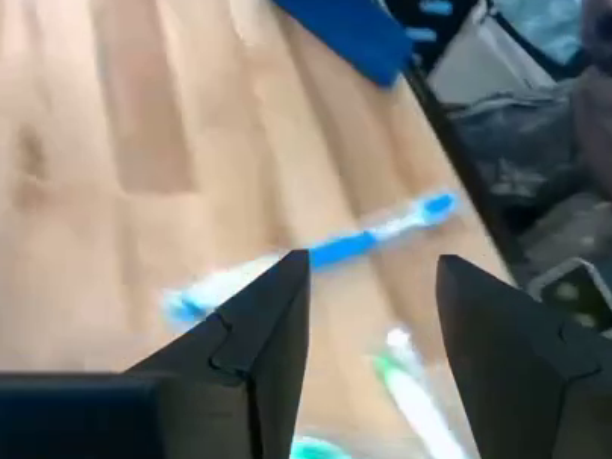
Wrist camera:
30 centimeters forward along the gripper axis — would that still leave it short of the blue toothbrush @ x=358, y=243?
No.
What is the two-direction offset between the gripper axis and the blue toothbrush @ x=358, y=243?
Right by 0.5 centimeters / down by 6.7 centimeters.
